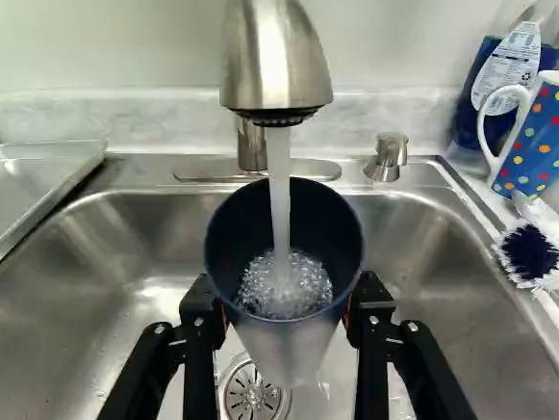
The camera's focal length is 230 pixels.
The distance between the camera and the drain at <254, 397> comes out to 0.33 metres.
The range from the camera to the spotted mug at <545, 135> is 0.25 metres.
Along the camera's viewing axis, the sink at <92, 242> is 0.35 metres out.
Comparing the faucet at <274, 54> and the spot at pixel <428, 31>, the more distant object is the spot at pixel <428, 31>.
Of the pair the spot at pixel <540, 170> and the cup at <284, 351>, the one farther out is the spot at pixel <540, 170>.
